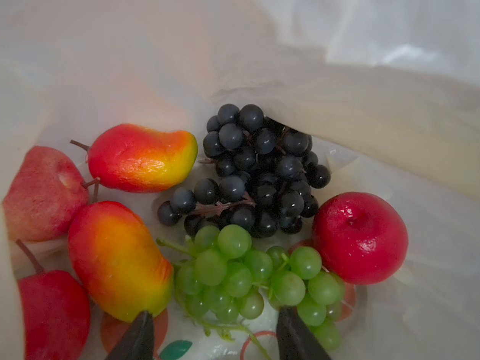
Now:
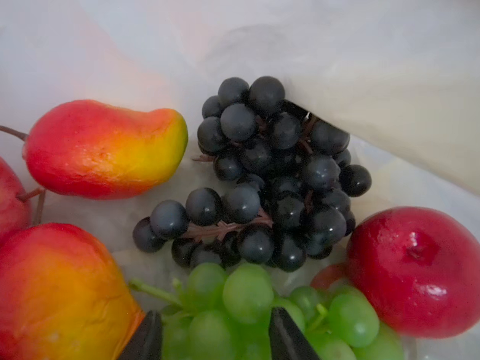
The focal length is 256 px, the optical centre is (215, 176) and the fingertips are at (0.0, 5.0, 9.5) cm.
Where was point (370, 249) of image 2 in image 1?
[322, 221]
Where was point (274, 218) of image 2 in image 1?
[256, 200]
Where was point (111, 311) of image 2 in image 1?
[146, 252]
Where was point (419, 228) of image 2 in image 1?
[355, 204]
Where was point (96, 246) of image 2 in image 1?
[135, 215]
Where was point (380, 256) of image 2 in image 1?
[328, 224]
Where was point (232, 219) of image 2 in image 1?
[226, 199]
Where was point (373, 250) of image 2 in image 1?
[324, 221]
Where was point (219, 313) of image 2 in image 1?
[214, 250]
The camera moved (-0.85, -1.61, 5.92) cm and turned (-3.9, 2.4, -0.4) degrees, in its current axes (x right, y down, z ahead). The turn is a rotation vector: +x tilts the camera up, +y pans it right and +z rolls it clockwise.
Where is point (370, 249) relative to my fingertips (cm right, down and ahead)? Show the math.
In image 1: (322, 221)
Lens distortion: small
Corrected for the turn = (322, 221) rotated by (3.9, -2.4, 0.4) degrees = (308, 203)
Parallax in x = 308 - 370 = -62 px
Pixels from centre = 308 - 215 = 93 px
Depth = (focal length * move right - pixels from centre * move ahead) / parallax = (256 * (-0.85) - 93 * 5.92) / (-62) = (-217.6 - 550.56) / (-62) = -768.16 / (-62) = 12.4 cm
Right of the camera ~ 7.5 cm
Down from the camera ~ 3.3 cm
From the fingertips = (right, down, depth) - fingertips = (7.5, 3.3, 12.4) - (0.0, 5.0, 9.5) = (7.5, -1.7, 2.9) cm
Would closing now pinch that exact spot? no
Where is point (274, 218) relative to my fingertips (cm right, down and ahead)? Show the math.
In image 1: (256, 200)
Lens distortion: small
Corrected for the turn = (256, 200) rotated by (3.9, -2.4, 0.4) degrees = (245, 183)
Parallax in y = 183 - 218 = -35 px
Pixels from centre = 183 - 176 = 7 px
Depth = (focal length * move down - pixels from centre * move ahead) / parallax = (256 * (-1.61) - 7 * 5.92) / (-35) = (-412.16 - 41.44) / (-35) = -453.6 / (-35) = 13.0 cm
Right of the camera = (x - centre x) * depth / focal length = (274 - 215) * 13.0 / 256 = 3.0 cm
Down from the camera = (y - centre y) * depth / focal length = (218 - 176) * 13.0 / 256 = 2.1 cm
From the fingertips = (right, down, depth) - fingertips = (3.0, 2.1, 13.0) - (0.0, 5.0, 9.5) = (3.0, -2.9, 3.5) cm
Would closing now pinch that exact spot? no
